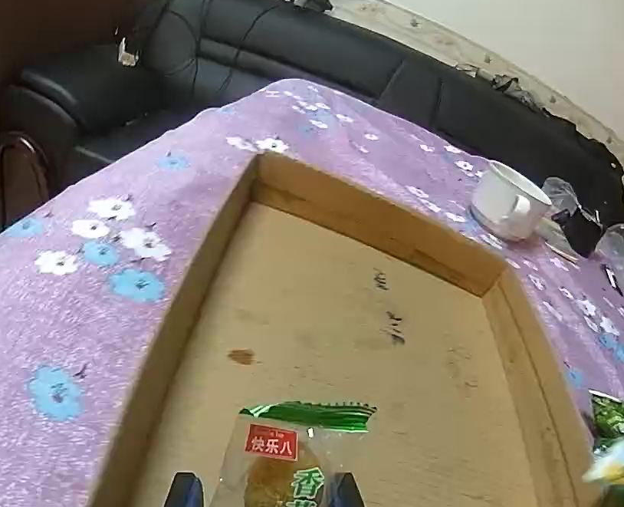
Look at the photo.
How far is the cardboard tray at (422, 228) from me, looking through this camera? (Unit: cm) 32.9
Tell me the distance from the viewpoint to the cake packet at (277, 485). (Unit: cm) 10.1
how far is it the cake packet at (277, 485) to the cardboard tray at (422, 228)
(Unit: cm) 25.5
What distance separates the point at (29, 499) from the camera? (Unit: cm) 11.0
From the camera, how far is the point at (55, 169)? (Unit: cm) 110.4
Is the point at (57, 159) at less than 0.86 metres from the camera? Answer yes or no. No
